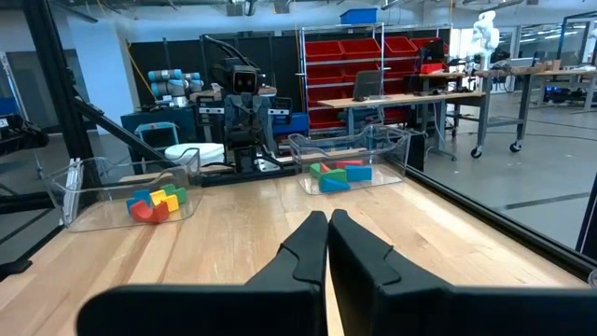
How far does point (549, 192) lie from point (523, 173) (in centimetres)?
50.8

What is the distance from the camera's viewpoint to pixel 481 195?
2.500m

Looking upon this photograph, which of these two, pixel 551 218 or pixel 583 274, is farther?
pixel 551 218

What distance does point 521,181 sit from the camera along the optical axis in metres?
2.710

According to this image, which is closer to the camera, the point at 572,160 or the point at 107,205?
the point at 107,205

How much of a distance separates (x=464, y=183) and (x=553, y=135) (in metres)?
2.147

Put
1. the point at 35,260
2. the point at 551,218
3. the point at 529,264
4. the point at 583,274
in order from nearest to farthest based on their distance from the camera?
the point at 583,274
the point at 529,264
the point at 35,260
the point at 551,218

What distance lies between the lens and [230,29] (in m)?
4.496

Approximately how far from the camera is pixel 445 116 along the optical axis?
3662 millimetres

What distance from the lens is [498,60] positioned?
372.2 cm

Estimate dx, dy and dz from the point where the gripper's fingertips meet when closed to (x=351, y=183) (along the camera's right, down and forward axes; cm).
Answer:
(10.2, 1.4, 57.0)

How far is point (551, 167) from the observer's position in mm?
2981

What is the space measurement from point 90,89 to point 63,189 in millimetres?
4988

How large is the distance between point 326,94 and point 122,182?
3598 mm

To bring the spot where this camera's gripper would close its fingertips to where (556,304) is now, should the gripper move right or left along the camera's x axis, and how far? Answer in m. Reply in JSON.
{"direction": "right", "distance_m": 0.020}

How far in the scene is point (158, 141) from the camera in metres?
2.559

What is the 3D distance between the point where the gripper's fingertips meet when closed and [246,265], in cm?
34.2

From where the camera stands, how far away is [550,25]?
4414 mm

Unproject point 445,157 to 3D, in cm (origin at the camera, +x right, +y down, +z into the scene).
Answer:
(170.0, -13.8, 354.6)

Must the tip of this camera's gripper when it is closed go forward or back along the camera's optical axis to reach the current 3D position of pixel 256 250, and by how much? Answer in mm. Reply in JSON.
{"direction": "forward", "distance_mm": 345}

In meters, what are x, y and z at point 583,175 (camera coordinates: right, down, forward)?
(2.585, 0.054, 2.743)

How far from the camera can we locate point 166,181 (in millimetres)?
557

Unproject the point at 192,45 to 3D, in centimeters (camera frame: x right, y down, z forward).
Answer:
(-144.2, -164.9, 401.5)

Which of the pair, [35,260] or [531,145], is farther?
[531,145]

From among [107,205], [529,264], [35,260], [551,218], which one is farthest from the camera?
[551,218]

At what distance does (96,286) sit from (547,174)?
3.562m

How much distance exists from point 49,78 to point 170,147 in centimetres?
195.7
